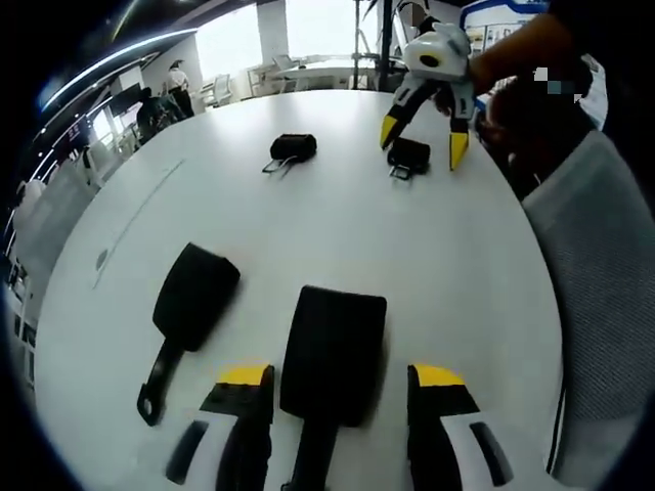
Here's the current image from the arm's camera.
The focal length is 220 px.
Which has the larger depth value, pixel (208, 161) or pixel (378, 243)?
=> pixel (208, 161)
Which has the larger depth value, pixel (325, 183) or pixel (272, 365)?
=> pixel (325, 183)
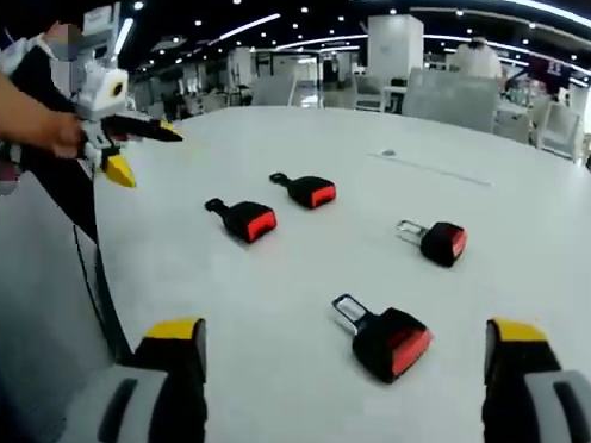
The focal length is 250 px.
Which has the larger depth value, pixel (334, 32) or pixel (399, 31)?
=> pixel (334, 32)
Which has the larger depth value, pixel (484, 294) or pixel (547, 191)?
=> pixel (547, 191)
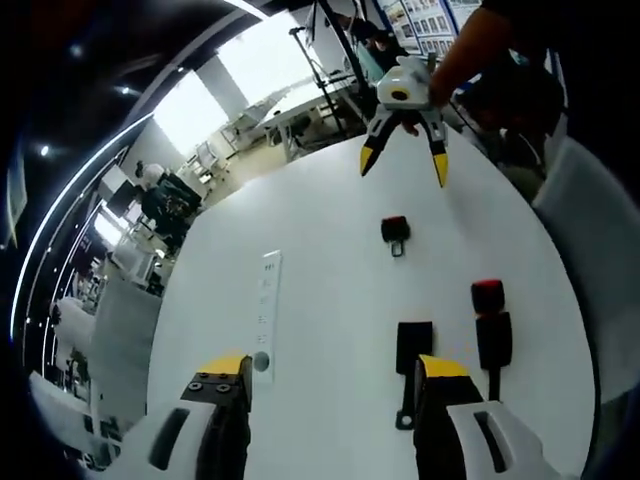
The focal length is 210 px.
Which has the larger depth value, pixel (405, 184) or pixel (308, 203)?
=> pixel (308, 203)
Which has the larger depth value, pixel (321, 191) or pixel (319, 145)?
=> pixel (319, 145)
